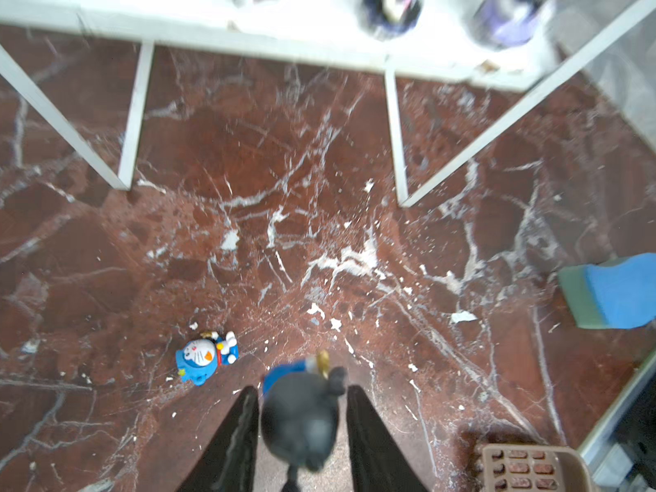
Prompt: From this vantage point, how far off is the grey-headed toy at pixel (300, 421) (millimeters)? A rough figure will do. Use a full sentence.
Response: The grey-headed toy at pixel (300, 421) lies at roughly 84 mm from the camera.

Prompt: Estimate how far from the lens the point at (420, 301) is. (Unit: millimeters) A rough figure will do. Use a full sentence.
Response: In camera coordinates, the point at (420, 301) has a depth of 288 mm.

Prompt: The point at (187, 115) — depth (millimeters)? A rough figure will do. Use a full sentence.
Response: By my estimate, the point at (187, 115) is 279 mm from the camera.

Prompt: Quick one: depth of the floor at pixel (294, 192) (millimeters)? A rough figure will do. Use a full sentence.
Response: The camera sees the floor at pixel (294, 192) at a depth of 286 mm.

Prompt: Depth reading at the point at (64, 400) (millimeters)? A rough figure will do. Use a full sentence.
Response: From where the picture was taken, the point at (64, 400) is about 195 mm away.

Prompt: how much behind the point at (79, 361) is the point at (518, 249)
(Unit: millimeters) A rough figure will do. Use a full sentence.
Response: The additional distance from the camera to the point at (518, 249), beyond the point at (79, 361), is 130 mm.

